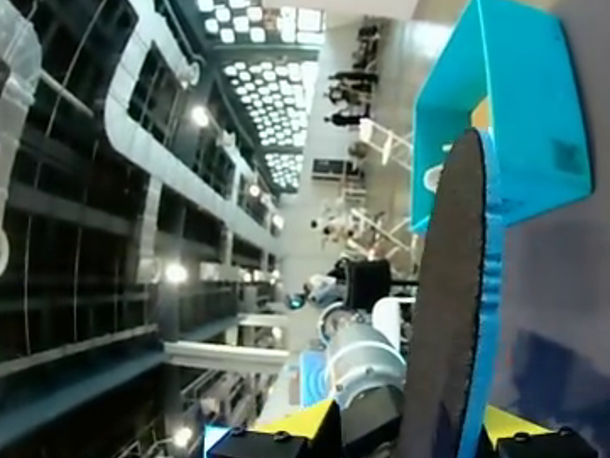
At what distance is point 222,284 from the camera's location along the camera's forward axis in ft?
26.39

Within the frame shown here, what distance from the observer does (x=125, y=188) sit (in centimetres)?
600.7

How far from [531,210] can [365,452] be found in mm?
397

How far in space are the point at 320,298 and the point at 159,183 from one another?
4.68m

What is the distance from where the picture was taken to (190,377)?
696.6 centimetres

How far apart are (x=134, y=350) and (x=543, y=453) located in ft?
24.15

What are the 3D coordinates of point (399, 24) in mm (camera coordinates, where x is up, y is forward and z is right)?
(3783, 5582, 1442)

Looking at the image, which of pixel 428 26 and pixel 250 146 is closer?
pixel 428 26

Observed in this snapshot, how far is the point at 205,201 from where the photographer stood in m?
7.76

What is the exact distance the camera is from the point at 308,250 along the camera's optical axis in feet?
24.73

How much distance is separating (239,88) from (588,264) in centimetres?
840.0

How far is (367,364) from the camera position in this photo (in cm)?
32.4

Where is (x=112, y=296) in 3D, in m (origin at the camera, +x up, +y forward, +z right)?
(-1.049, 5.698, -3.568)

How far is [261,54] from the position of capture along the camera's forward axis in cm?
735.3

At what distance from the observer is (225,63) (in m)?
7.53

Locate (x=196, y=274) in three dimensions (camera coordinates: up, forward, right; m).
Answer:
(-0.955, 7.833, -2.503)

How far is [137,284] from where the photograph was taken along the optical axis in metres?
6.41

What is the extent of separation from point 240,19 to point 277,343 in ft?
22.71

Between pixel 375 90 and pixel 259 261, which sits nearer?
pixel 375 90

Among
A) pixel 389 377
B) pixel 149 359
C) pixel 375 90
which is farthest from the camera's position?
pixel 375 90

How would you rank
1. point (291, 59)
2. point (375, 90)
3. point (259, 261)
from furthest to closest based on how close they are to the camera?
point (259, 261) > point (291, 59) > point (375, 90)

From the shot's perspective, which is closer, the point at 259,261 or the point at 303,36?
the point at 303,36

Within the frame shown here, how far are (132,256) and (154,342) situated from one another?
1828 mm
